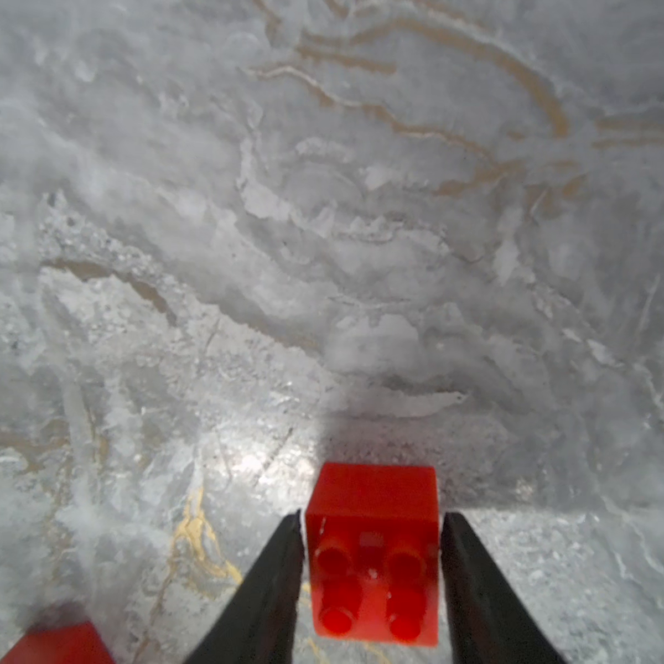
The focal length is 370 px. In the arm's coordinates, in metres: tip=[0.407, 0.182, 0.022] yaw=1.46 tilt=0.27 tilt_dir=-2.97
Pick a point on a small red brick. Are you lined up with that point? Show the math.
Small red brick: at (372, 553)
Spot straight below the gripper: (378, 537)
Error right in the image ≈ -0.001 m
Error up in the image ≈ 0.005 m (measured parallel to the ground, though from here the point appears below the landing spot)
Image right, in the arm's axes = (cos(yaw), sin(yaw)) = (cos(1.46), sin(1.46)) = (0.111, 0.994)
Image up, in the arm's axes = (-sin(yaw), cos(yaw)) = (-0.994, 0.111)
Move = error right × image right + error up × image up = -0.001 × (0.111, 0.994) + 0.005 × (-0.994, 0.111) = (-0.005, 0.000) m
New position = tip + move = (0.407, 0.182) + (-0.005, 0.000) = (0.402, 0.182) m
Length of the move = √((-0.005)² + 0.000²) = 0.005 m
Lined up (within 0.02 m)? 0.005 < 0.02, so yes
